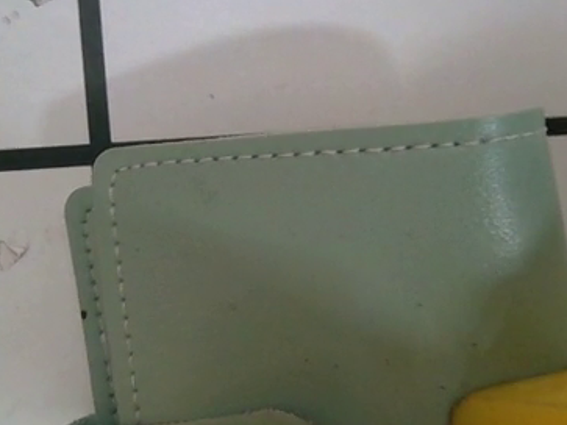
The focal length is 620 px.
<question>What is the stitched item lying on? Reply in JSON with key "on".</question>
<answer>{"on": "white surface with dark lines"}</answer>
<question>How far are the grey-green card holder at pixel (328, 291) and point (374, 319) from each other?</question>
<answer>0.8 cm.</answer>
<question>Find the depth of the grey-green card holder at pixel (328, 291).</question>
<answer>8.8 cm.</answer>
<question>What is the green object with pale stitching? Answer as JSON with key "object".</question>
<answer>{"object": "leather-like wallet or card holder"}</answer>
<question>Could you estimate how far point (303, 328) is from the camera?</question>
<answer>8.9 cm.</answer>
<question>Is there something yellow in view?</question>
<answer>Yes, something yellow is at the bottom right.</answer>
